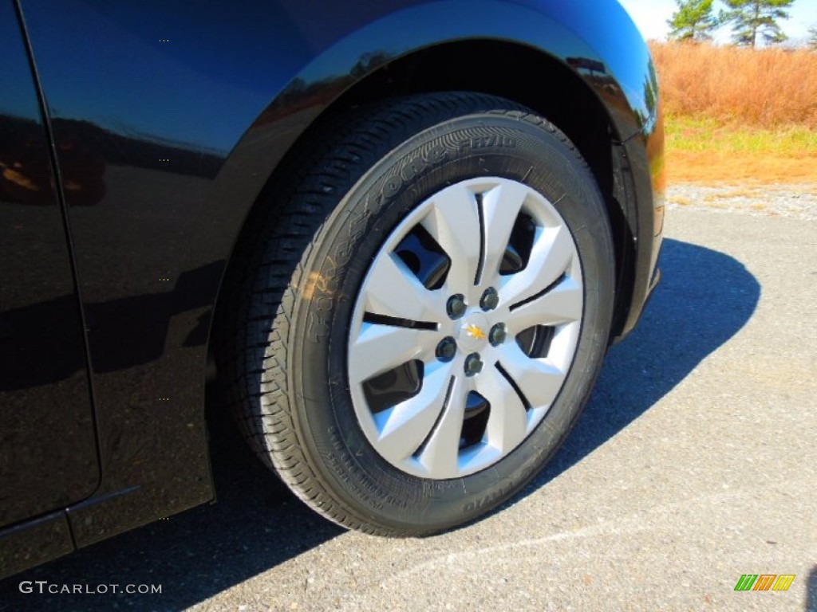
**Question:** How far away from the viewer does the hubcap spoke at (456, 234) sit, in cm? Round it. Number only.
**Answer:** 152

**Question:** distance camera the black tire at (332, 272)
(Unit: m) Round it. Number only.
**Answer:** 1.42

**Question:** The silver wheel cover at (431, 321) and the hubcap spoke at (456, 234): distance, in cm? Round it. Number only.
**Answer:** 12

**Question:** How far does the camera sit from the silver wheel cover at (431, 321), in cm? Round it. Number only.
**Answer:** 152

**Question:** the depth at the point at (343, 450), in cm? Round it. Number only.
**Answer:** 148

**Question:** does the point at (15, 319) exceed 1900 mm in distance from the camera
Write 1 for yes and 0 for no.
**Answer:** 0

